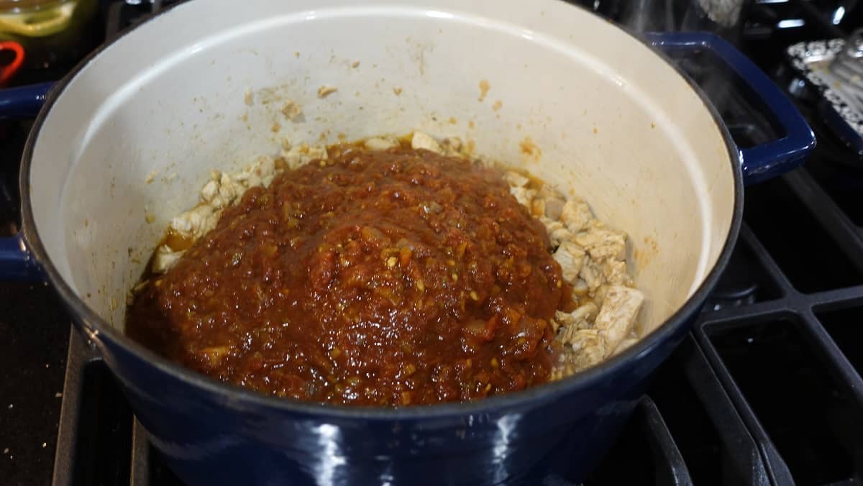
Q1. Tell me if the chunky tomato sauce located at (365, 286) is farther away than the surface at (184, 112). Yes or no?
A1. No.

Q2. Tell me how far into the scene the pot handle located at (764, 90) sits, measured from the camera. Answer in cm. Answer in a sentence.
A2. The depth of the pot handle located at (764, 90) is 41.6 cm.

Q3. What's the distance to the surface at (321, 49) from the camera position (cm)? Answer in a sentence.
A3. In camera coordinates, the surface at (321, 49) has a depth of 49.4 cm.

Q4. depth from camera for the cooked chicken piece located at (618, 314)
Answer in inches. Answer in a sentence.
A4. The cooked chicken piece located at (618, 314) appears at a camera distance of 17.0 in.

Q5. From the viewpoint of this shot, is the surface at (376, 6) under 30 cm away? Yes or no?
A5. No.

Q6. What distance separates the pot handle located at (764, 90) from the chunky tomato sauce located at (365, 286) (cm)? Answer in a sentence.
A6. The segment joining the pot handle located at (764, 90) and the chunky tomato sauce located at (365, 286) has a length of 18.9 cm.

